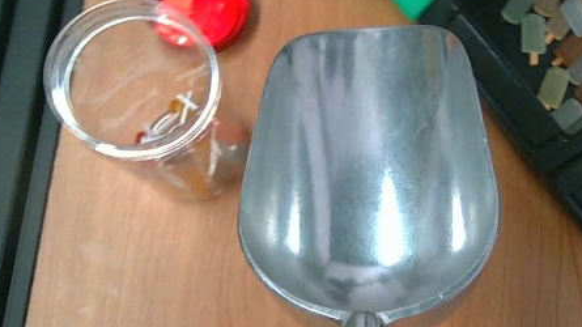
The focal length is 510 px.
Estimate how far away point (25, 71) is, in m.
0.309
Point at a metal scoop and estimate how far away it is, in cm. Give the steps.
Pixel: (370, 215)
Edge pixels: (261, 277), (495, 236)
Size in pixels = √((495 − 261)² + (277 − 236)²) = 238 px
Real size ≈ 5.0 cm
Distance = focal length × real size / size in pixels = 510 × 5.0 / 238 = 10.7 cm
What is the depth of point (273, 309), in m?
0.296
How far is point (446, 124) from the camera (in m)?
0.126
